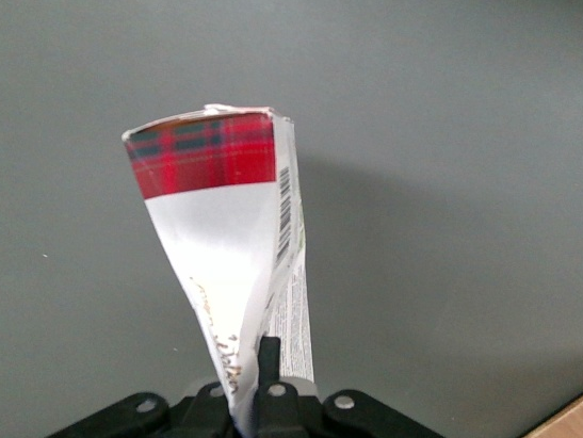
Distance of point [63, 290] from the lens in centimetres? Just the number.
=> 61
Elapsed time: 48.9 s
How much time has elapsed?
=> 48.9 seconds
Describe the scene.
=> A black gripper holds a crushed white carton with a red and green tartan band at its top. A barcode and small print are visible on its side. Behind it is a plain grey surface with a soft shadow, and a bit of wood-coloured surface shows in the bottom right corner.
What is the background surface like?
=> It is a plain, smooth grey surface.
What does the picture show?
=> A black gripper is pinching a crumpled white box with a red tartan pattern against a grey background.
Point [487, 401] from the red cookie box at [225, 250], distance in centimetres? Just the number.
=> 71
